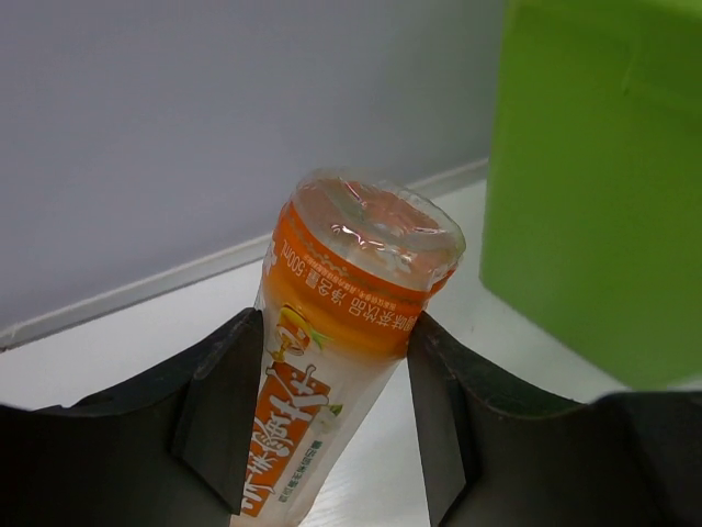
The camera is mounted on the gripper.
Q: what depth is the surface at <121, 436> at
[centimetres]
A: around 5.8 cm
Q: How far are the surface at <341, 223> and the surface at <519, 194> from each other? [centimetres]
A: around 24.0 cm
Q: Is the surface at <34, 63> at less than 16 cm from the camera? Write 1 for yes and 0 for no.
A: 0
Q: I need to know: is the surface at <341, 223> over 5.1 cm from the camera? Write 1 for yes and 0 for no.
A: 1
Q: Please determine whether the surface at <519, 194> is closer to the camera than the surface at <245, 231>. Write 1 for yes and 0 for no.
A: 1
Q: Compute the norm of the vector from the surface at <34, 63> to the surface at <104, 69>. [centimetres]
A: around 4.8 cm
Q: What is the depth value of the surface at <104, 69>? [centimetres]
A: around 35.6 cm
Q: Give the depth of the surface at <85, 65> relative to the camera. [centimetres]
A: around 34.9 cm
